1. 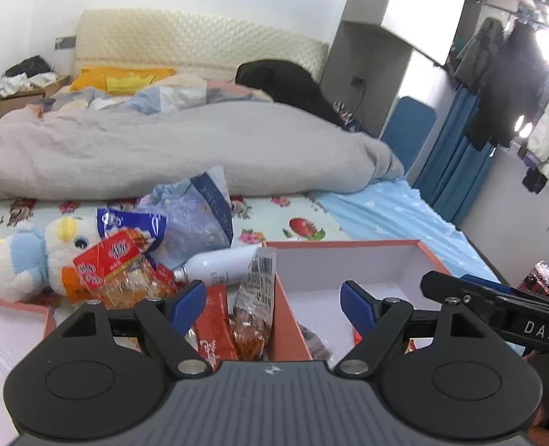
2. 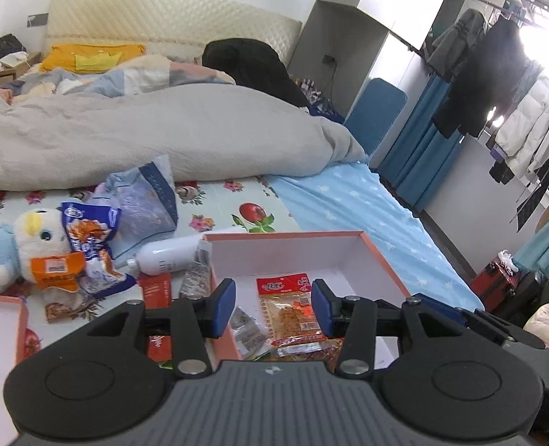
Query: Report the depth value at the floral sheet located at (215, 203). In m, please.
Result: 0.644 m
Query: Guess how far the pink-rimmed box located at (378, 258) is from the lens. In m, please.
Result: 0.518 m
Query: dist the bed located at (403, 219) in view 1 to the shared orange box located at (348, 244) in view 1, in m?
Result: 0.486 m
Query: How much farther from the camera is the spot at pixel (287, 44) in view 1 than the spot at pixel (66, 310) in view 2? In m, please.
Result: 1.349 m
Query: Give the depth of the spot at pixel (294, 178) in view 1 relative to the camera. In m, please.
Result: 0.707 m
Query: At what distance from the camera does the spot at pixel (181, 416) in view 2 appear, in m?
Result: 0.043 m
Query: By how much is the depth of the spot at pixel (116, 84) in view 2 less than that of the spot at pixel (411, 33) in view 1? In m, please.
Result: 0.617 m
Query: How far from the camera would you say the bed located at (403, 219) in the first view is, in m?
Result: 0.819 m
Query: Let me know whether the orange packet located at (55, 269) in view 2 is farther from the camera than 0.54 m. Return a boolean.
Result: False
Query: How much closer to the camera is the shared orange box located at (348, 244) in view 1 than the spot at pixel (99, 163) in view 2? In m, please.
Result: 0.066 m
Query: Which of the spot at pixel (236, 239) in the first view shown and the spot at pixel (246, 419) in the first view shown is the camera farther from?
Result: The spot at pixel (236, 239) in the first view shown
